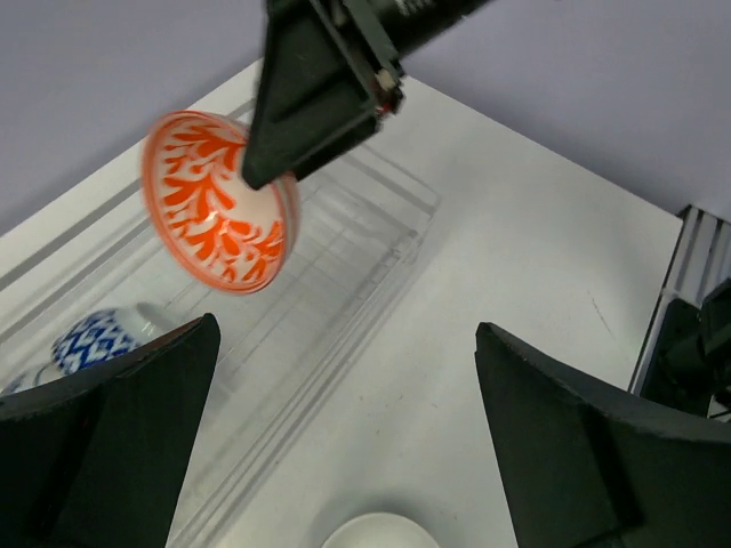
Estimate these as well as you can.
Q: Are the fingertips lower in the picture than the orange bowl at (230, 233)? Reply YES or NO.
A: YES.
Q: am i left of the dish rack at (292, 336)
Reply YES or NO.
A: NO
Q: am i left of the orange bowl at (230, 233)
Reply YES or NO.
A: NO
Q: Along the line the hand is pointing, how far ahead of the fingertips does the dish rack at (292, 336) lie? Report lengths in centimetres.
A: About 18.5 centimetres.
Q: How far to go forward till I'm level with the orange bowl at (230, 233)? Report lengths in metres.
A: That'd be 0.126 metres.
